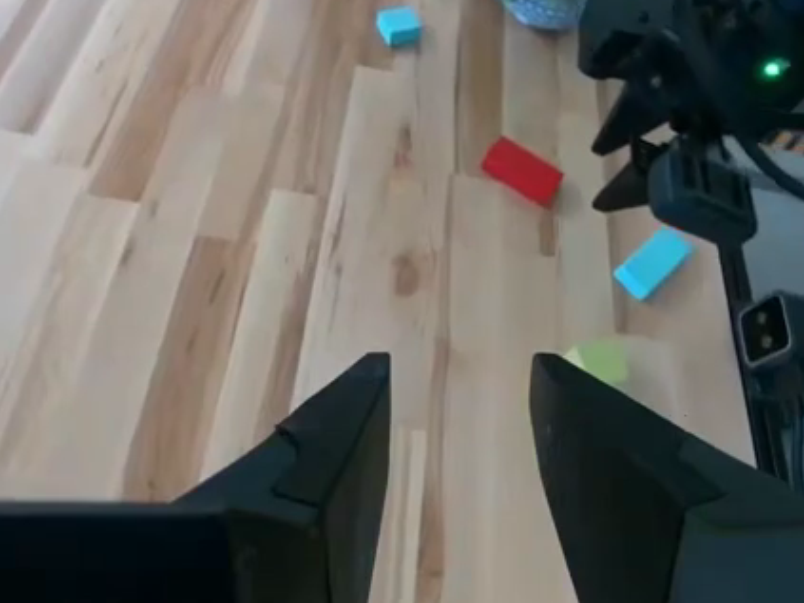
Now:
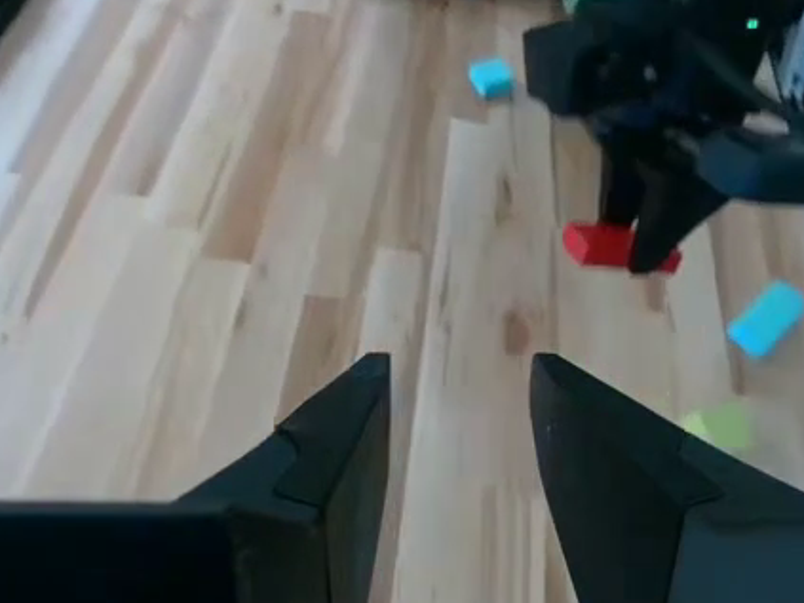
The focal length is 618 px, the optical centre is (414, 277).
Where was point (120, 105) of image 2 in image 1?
[6, 40]
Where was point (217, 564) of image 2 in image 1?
on the gripper
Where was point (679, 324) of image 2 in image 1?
[568, 268]
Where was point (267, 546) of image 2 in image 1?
on the gripper
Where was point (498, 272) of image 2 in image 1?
[394, 216]
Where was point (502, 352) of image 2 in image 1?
[393, 293]
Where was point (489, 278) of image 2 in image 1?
[384, 222]
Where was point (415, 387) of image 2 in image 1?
[302, 325]
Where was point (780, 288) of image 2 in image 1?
[665, 234]
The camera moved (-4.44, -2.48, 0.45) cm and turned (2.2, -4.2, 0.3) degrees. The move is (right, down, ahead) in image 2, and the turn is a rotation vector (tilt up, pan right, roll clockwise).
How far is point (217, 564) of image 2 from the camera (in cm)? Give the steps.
Match in image 1: it moves with the camera, so can't triangulate
Depth ≈ 3.5 cm
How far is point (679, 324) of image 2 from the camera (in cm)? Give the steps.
Match in image 1: (568, 268)
Lens distortion: small
Corrected for the turn = (568, 268) rotated by (-2.2, 4.2, -0.3) degrees = (617, 291)
Parallax in x = 617 - 679 = -62 px
Pixels from centre = 617 - 414 = 203 px
Depth = (focal length * move right - pixels from centre * move ahead) / parallax = (618 * (-4.44) - 203 * 0.45) / (-62) = (-2743.92 - 91.35) / (-62) = -2835.27 / (-62) = 45.7 cm
